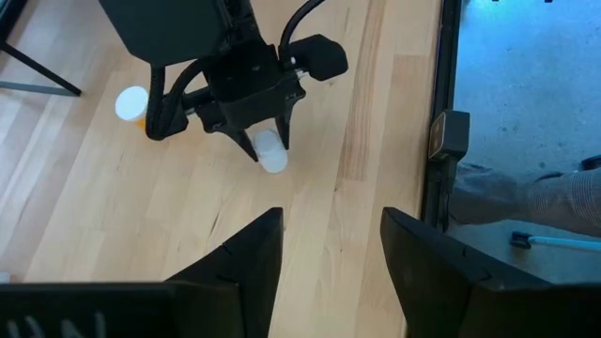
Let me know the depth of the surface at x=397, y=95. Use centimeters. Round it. 39 cm.
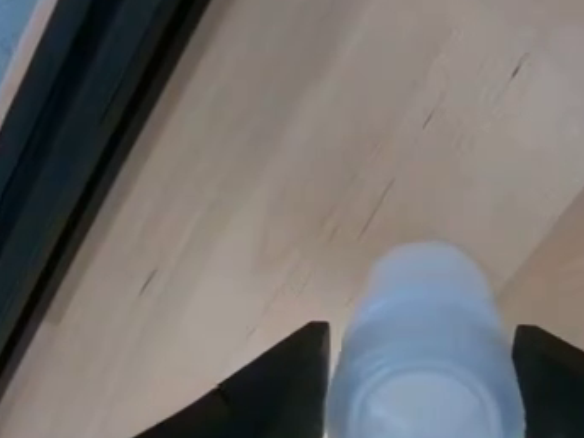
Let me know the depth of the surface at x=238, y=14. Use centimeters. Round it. 13 cm.
